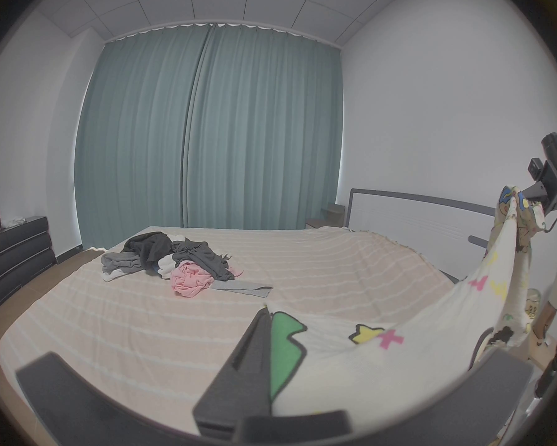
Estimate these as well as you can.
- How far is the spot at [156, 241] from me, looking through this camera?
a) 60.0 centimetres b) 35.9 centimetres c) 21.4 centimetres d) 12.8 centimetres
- a
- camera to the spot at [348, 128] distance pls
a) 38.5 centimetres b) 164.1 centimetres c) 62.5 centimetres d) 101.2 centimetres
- b
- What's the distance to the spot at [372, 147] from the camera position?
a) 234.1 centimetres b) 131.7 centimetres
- b
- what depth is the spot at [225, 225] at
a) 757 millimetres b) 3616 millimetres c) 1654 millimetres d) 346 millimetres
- c
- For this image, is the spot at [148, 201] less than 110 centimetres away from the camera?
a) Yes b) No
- b
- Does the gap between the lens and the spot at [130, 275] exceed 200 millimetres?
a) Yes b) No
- a
